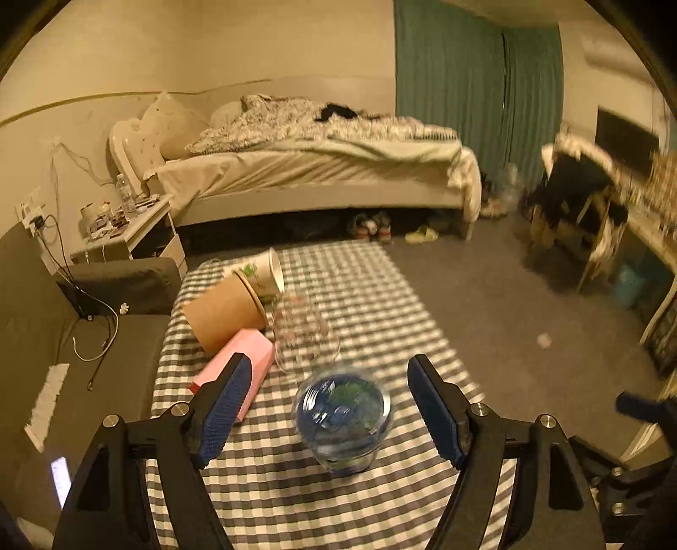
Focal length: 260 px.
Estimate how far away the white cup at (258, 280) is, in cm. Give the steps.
Actual size ≈ 6.0 cm
Edges: (249, 259), (265, 296)
Size in pixels = √((265 - 249)² + (296 - 259)²) = 40 px
Depth = focal length · actual size / size in pixels = 260 · 6.0 / 40 = 39.0 cm
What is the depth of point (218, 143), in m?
1.192
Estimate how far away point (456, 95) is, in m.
2.146
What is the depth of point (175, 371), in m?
0.291
